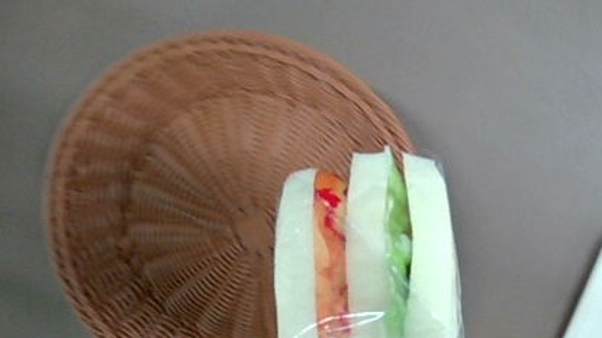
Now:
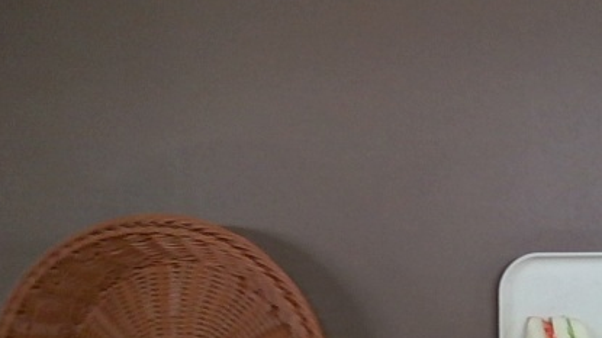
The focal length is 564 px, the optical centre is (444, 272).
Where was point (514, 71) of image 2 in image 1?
out of view
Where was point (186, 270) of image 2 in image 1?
[300, 112]
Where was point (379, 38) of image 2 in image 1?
out of view
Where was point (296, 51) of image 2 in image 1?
out of view
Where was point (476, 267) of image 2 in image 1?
[588, 218]
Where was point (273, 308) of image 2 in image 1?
hidden
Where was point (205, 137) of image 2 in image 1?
out of view
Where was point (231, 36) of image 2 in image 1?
out of view
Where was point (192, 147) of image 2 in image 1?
out of view
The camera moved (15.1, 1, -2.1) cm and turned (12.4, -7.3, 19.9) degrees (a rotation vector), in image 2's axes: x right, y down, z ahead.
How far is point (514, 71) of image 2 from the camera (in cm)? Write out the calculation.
Same point in image 1: out of view, so can't triangulate
Depth ≈ 48.4 cm
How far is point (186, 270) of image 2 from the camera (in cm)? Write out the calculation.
Same point in image 1: (300, 112)
Lens distortion: small
Corrected for the turn = (300, 112) rotated by (-12.4, 7.3, -19.9) degrees = (354, 281)
Parallax in x = 354 - 186 = 168 px
Pixels from centre = 354 - 444 = -90 px
Depth = (focal length × move right - pixels from centre × move ahead) / parallax = (564 × 15.1 - (-90) × (-2.1)) / 168 = (8516.4 - 189) / 168 = 8327.4 / 168 = 49.6 cm
